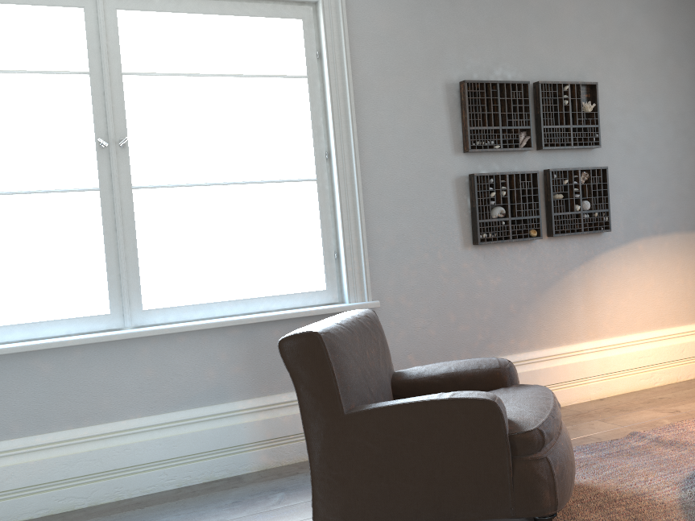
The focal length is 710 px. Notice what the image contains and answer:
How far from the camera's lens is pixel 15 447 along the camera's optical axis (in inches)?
124

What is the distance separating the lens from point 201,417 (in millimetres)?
3496

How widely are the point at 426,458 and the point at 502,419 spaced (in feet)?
0.93

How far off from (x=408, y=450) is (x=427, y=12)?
2705mm

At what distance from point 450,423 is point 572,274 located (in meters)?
2.45

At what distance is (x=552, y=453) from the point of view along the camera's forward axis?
7.78 feet

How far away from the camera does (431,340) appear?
4073 mm

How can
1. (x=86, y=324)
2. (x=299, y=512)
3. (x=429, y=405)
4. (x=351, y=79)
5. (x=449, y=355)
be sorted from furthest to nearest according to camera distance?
1. (x=449, y=355)
2. (x=351, y=79)
3. (x=86, y=324)
4. (x=299, y=512)
5. (x=429, y=405)

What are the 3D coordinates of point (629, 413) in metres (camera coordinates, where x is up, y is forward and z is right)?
(-0.87, 4.10, 1.60)

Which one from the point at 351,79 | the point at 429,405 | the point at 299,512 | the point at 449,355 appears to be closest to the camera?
the point at 429,405

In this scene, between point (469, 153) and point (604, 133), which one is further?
point (604, 133)

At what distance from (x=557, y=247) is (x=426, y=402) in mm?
2399

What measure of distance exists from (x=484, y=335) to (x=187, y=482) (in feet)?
6.13

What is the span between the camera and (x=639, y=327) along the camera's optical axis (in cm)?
473

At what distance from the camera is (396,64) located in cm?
403

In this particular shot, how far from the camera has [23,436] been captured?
318 centimetres

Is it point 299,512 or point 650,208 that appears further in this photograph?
point 650,208

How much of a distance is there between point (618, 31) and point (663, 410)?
2441 mm

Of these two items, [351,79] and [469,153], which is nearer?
[351,79]

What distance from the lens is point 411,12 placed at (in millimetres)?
4076

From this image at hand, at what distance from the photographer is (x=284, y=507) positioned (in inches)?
119

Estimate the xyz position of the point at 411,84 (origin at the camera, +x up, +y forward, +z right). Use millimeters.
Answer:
(1000, 4062, 362)

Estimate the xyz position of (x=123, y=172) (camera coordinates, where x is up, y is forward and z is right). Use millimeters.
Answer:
(425, 3422, -1084)
